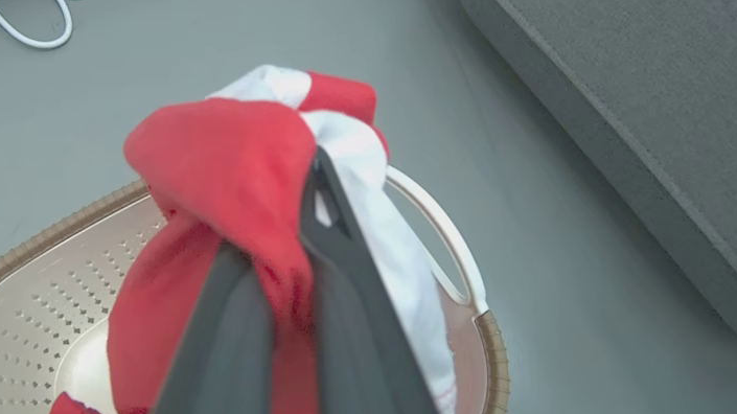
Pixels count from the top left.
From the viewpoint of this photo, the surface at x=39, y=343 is 34 centimeters away.
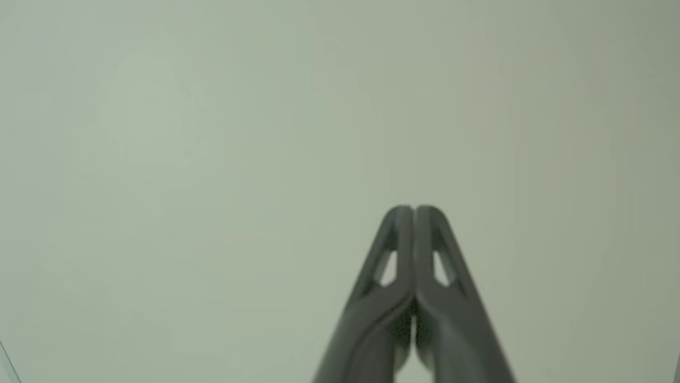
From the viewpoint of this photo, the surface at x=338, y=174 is 70 centimeters away.
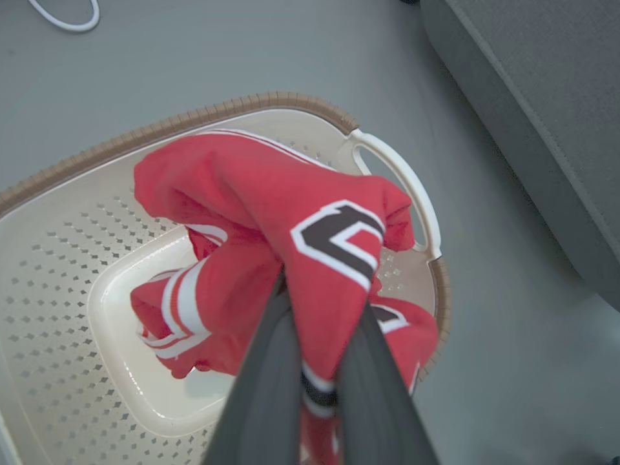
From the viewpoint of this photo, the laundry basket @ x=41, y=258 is 24 centimeters away.
